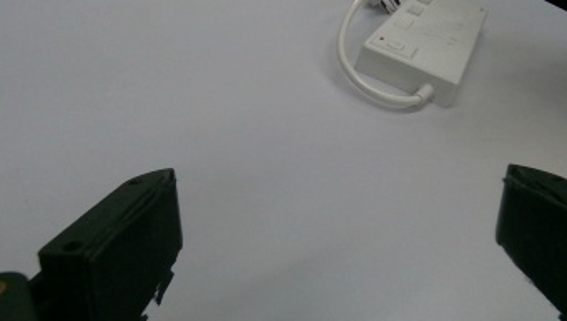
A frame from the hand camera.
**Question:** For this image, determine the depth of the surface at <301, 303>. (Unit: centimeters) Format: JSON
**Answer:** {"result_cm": 16.0}

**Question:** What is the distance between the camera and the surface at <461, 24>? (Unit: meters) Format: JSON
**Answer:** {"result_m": 0.368}

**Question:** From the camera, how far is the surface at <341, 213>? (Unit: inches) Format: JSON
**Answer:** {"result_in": 7.9}

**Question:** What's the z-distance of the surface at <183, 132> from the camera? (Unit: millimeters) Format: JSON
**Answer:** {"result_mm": 228}

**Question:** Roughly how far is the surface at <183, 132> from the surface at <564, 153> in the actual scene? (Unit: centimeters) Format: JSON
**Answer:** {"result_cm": 28.7}

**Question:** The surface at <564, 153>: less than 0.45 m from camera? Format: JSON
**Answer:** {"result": true}

